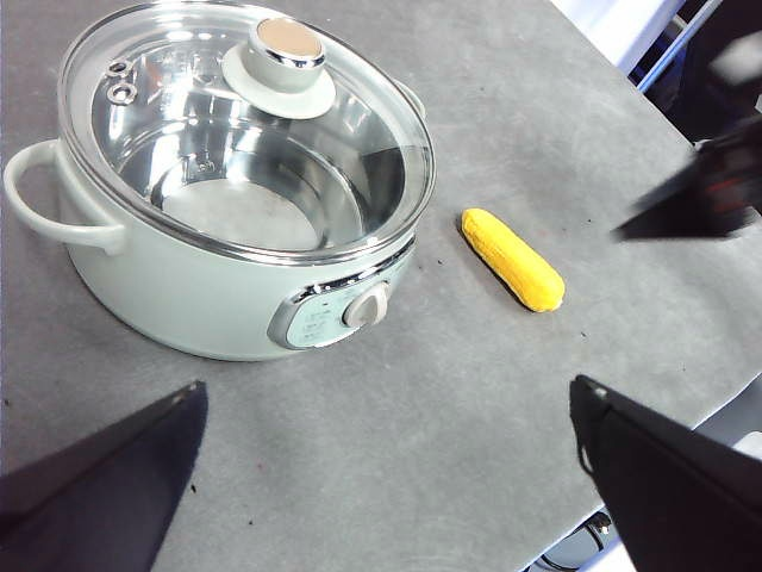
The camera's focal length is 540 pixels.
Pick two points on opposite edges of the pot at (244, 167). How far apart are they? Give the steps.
Actual span ≈ 22.0 cm
Opposite edges: (146, 333), (308, 26)
Span in pixels = √((308 − 146)² + (333 − 26)²) = 347 px
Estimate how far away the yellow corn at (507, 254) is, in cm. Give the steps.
Actual span ≈ 13.6 cm
Opposite edges: (463, 211), (558, 305)
Span in pixels = √((558 − 463)² + (305 − 211)²) = 134 px
Distance = focal length × actual span ÷ span in pixels = 540 × 13.6 ÷ 134 = 54.8 cm
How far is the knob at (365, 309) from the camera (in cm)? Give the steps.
Actual span ≈ 3.4 cm
Opposite edges: (346, 323), (388, 295)
Span in pixels = √((388 − 346)² + (323 − 295)²) = 50 px
Distance = focal length × actual span ÷ span in pixels = 540 × 3.4 ÷ 50 = 36.7 cm
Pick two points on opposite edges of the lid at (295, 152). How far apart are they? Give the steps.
Actual span ≈ 23.4 cm
Opposite edges: (65, 57), (423, 206)
Span in pixels = √((423 − 65)² + (206 − 57)²) = 388 px
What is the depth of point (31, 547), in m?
0.076
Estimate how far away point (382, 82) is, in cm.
43.8
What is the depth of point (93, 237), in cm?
28.6
